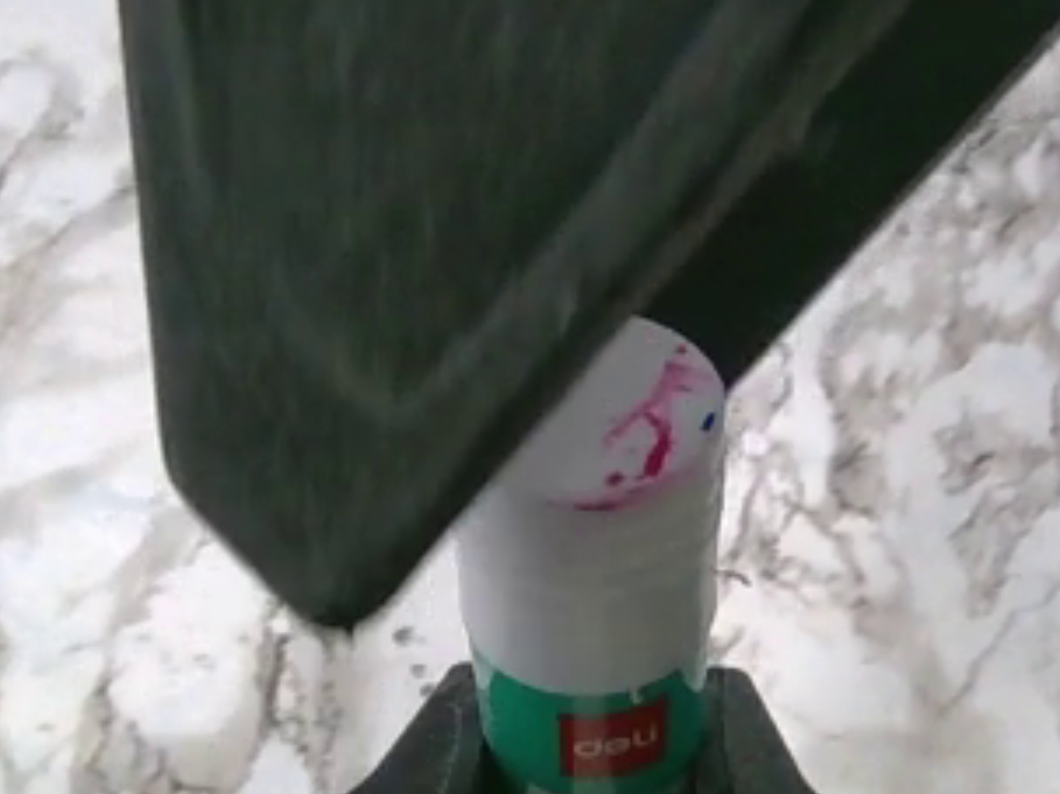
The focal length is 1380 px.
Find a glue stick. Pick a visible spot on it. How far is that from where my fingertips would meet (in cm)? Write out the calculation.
Where the fingertips would meet: at (607, 701), depth ~ 14.9 cm
Glue stick: at (592, 543), depth ~ 9.2 cm
Forward = object depth - fingertip depth = 9.2 - 14.9 = -5.7 cm
Right of the fingertips ~ 0.2 cm
Down from the fingertips ~ -1.8 cm
Distance = sqrt(forward**2 + right**2 + down**2) = sqrt((-5.7)**2 + 0.2**2 + (-1.8)**2) = 6.0 cm
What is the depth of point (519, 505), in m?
0.092
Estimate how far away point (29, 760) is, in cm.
37.9
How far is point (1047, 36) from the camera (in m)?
0.122
